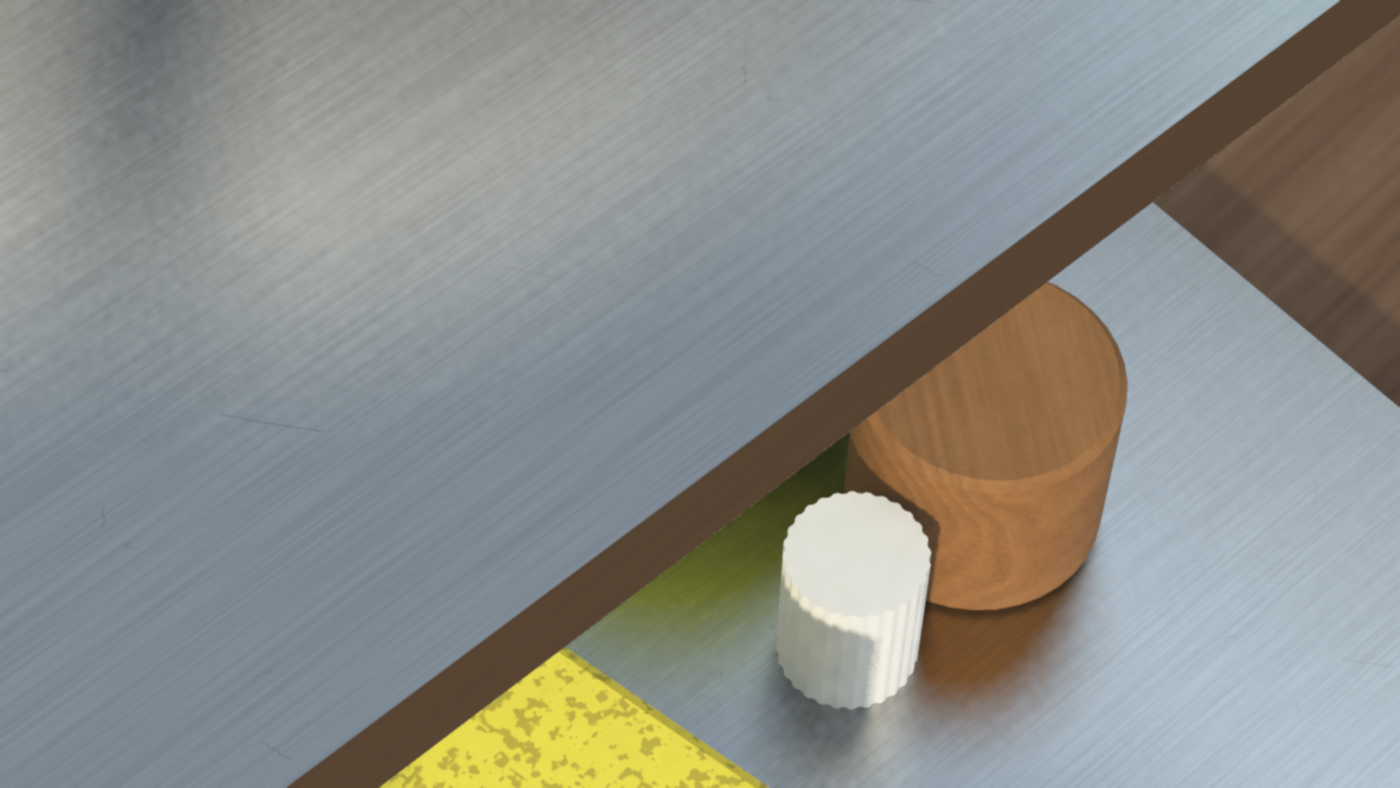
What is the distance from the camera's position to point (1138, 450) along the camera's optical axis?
50.3 centimetres

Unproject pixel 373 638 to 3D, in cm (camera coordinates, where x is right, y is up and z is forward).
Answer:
(-2.1, -1.6, 22.1)

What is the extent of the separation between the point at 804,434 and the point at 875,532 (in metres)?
0.231

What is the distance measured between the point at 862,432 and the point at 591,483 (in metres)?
0.245

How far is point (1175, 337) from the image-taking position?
51.5cm

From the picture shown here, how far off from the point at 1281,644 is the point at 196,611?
0.288 meters

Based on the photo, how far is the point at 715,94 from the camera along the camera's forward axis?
246mm

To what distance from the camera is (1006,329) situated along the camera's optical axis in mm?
475

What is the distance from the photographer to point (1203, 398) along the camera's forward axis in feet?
1.669

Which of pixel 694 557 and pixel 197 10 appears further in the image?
pixel 694 557

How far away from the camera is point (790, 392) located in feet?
0.762

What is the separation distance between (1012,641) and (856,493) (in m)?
0.035

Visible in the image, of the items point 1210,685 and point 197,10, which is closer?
point 197,10

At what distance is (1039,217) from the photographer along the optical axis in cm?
24.1

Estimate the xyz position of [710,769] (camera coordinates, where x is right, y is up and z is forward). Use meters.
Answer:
(0.001, -0.047, 0.432)

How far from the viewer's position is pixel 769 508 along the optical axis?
496mm

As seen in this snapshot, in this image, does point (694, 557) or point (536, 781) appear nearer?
point (536, 781)
